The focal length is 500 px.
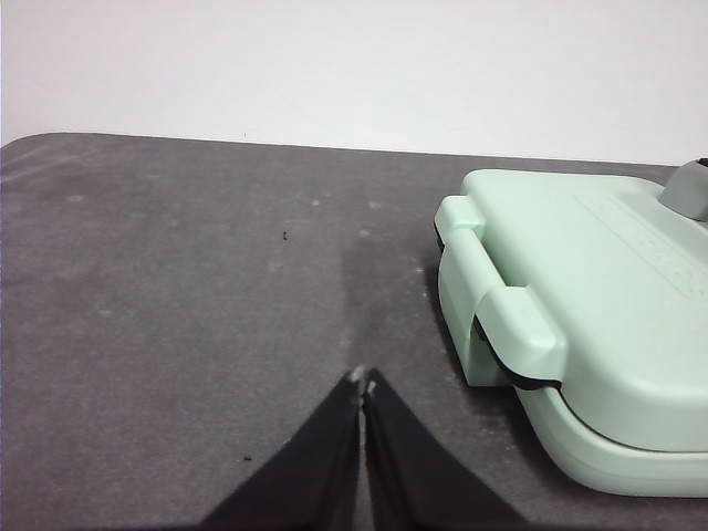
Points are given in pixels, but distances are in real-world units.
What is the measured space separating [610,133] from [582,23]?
16.4 centimetres

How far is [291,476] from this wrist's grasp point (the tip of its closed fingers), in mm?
48

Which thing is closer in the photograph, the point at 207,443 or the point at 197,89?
the point at 207,443

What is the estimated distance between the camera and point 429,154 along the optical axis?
71.2cm

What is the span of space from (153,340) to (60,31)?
483 mm

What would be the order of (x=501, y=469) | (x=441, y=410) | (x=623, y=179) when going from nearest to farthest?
1. (x=501, y=469)
2. (x=441, y=410)
3. (x=623, y=179)

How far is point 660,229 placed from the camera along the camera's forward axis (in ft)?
1.051

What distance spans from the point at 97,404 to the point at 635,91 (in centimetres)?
75.0

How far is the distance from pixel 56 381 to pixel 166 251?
0.509 feet

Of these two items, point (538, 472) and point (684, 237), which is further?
point (684, 237)

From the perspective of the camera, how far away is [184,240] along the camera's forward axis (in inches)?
17.37

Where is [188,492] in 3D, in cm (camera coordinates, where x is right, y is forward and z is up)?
(-8.2, 23.8, -10.7)

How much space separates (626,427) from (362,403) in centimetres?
15.4

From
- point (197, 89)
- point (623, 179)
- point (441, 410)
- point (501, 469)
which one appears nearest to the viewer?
point (501, 469)

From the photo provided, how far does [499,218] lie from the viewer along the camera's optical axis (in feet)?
1.075

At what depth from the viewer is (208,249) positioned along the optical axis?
431mm

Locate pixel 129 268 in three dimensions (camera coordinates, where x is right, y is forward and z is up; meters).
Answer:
(-0.182, 0.396, -0.002)

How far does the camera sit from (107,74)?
63.0 centimetres

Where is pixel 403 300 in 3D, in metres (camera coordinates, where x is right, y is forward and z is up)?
(0.032, 0.390, -0.027)

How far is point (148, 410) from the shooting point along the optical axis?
0.907ft

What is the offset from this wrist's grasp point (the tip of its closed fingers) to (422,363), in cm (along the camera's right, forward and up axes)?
(3.8, 20.6, -3.4)

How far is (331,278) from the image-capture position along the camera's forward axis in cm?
40.9

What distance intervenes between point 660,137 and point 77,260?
0.772m

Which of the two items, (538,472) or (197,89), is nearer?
(538,472)

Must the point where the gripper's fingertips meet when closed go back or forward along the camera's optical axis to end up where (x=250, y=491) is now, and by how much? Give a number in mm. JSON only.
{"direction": "back", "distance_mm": 50}

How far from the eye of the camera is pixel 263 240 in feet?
1.490

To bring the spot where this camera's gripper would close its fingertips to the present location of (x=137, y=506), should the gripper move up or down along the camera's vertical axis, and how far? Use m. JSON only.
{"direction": "down", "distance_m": 0.080}
